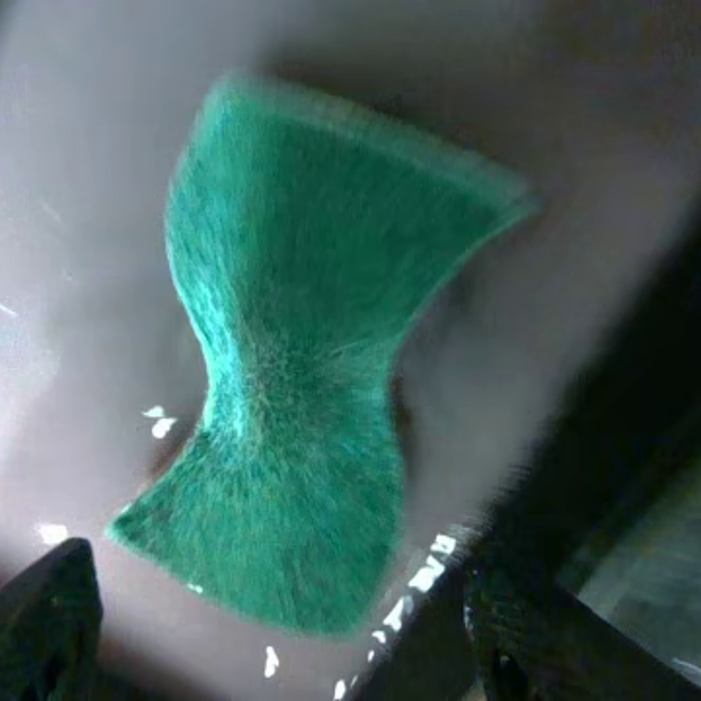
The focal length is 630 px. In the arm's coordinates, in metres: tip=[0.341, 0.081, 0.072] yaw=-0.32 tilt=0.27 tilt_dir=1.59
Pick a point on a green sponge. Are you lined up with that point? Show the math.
Green sponge: pixel (332, 213)
Going straight down, the gripper lands at: (297, 461)
Gap right in the image ≈ 0.006 m
Gap up in the image ≈ 0.054 m
Image right, in the arm's axes = (cos(yaw), sin(yaw)) = (cos(-0.32), sin(-0.32)) = (0.949, -0.315)
Image up, in the arm's axes = (-sin(yaw), cos(yaw)) = (0.315, 0.949)
Move = gap right * image right + gap up * image up = 0.006 * (0.949, -0.315) + 0.054 * (0.315, 0.949) = (0.023, 0.049) m
New position = tip + move = (0.341, 0.081) + (0.023, 0.049) = (0.364, 0.130) m
Length of the move = sqrt(0.023^2 + 0.049^2) = 0.054 m
Lined up (within 0.02 m)? 0.054 >= 0.02, so no
